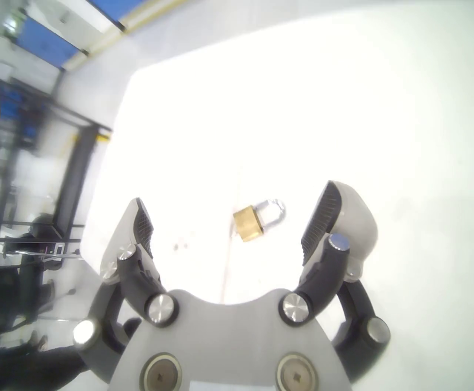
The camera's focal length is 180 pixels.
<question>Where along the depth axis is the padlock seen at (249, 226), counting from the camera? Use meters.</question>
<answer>Around 0.255 m.</answer>
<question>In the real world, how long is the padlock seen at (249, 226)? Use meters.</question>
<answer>Roughly 0.076 m.</answer>
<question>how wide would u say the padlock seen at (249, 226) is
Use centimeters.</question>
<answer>Around 4.0 cm, I'd say.</answer>
